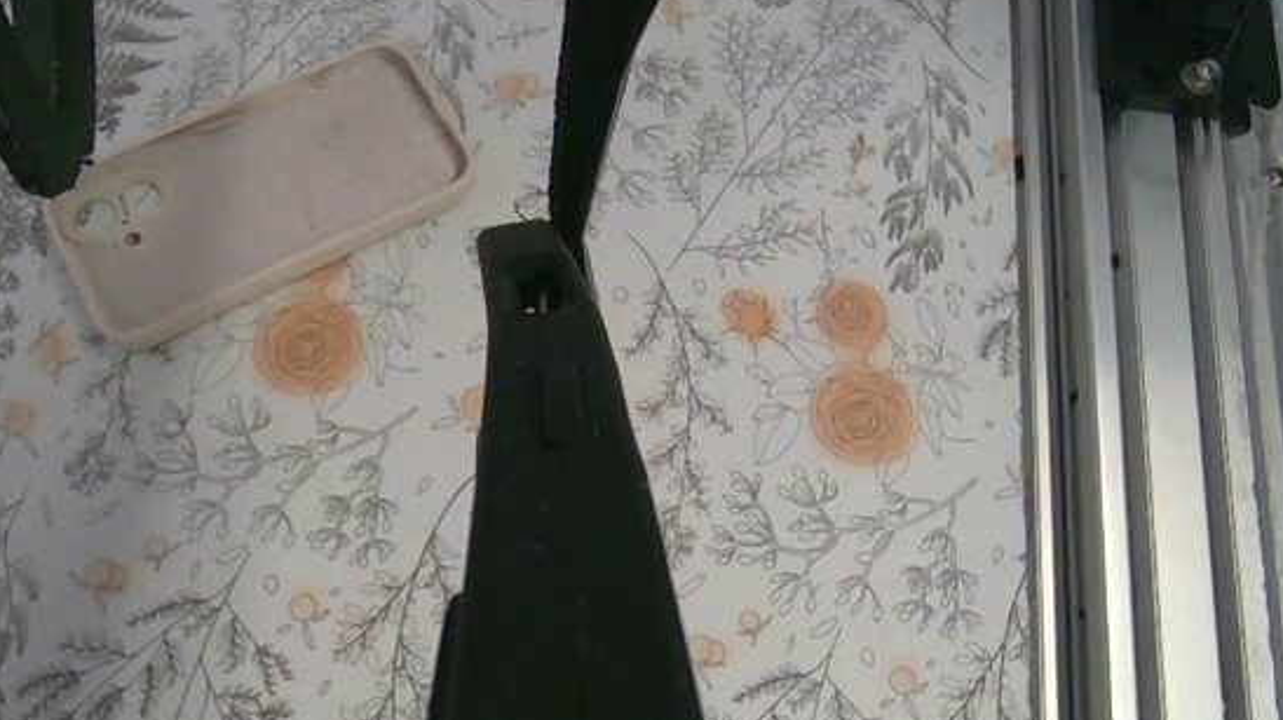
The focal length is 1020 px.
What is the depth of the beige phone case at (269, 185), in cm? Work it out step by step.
Physical size ≈ 15.6 cm
Opposite edges: (73, 277), (445, 103)
Apparent size = √((445 − 73)² + (277 − 103)²) = 411 px
Distance = focal length × physical size ÷ apparent size = 1020 × 15.6 ÷ 411 = 38.7 cm
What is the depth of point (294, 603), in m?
0.342
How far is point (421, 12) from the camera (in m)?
0.417
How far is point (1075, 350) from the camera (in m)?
0.383
